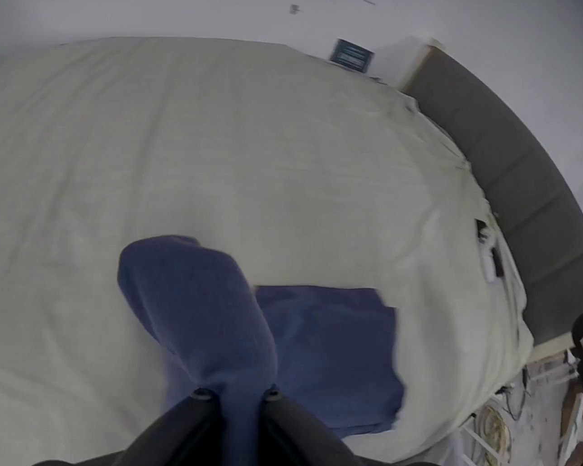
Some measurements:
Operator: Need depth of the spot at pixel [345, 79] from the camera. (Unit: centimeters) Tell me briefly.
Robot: Approximately 81.4cm.
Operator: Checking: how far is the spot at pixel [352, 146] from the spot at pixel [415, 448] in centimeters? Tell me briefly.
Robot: Around 55.5cm, point to point.
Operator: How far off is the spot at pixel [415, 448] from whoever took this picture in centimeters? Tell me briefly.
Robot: Depth: 26.0cm.
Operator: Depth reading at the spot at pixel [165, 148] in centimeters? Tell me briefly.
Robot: About 33.9cm.
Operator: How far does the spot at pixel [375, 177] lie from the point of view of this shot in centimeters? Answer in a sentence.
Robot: It's 49.5cm away.
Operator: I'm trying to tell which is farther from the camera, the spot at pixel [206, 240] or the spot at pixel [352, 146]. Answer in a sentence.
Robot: The spot at pixel [352, 146] lies farther out.
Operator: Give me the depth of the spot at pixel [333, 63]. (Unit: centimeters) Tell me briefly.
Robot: 92.1cm.
